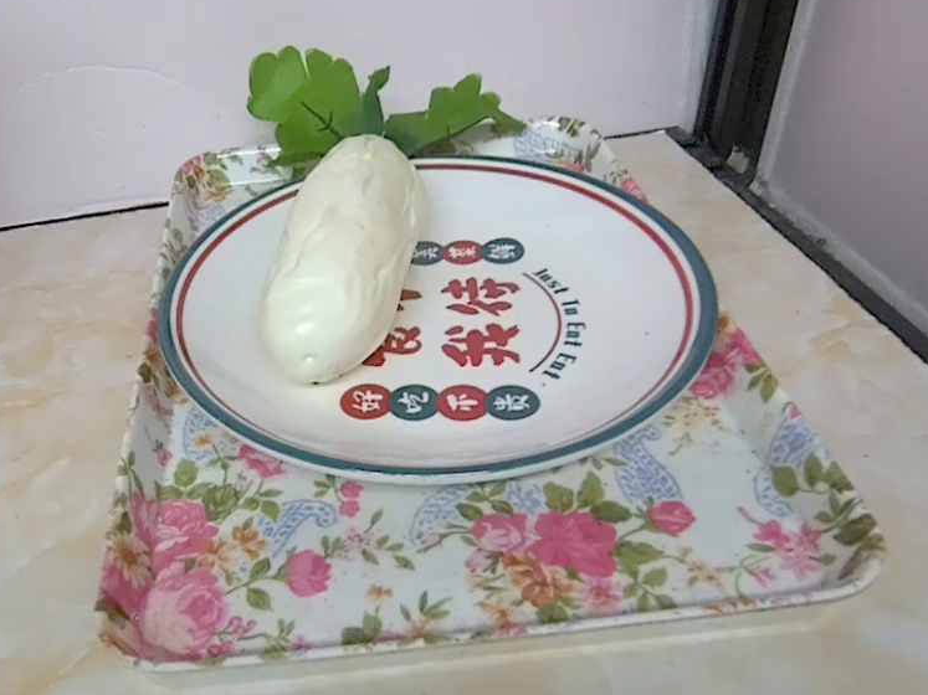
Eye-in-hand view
Q1. Tell me the distance between the camera and the floral tray at pixel (263, 560).
A1. Its depth is about 255 millimeters.

Q2. Can you estimate how wide the white radish at pixel (354, 219) actually is?
A2. roughly 45 millimeters

Q3. What's the depth of the plate at pixel (553, 328) in this frame?
A3. About 319 millimeters from the camera.

